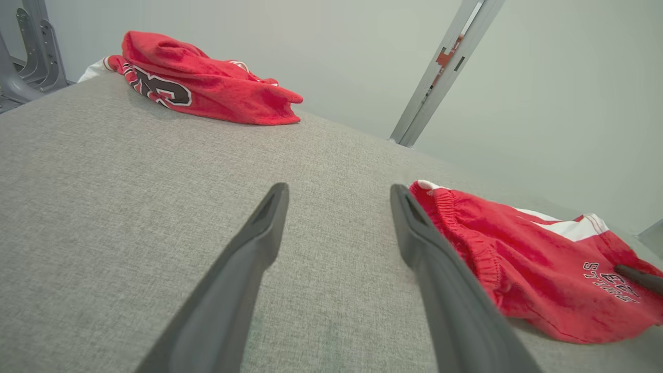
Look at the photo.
Width of the red garment located at <205, 87> please. I need it in cm. Return JSON. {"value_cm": 6.5}
What's the camera's distance to the red garment located at <205, 87>? I need it in cm. Return JSON. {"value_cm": 26.3}
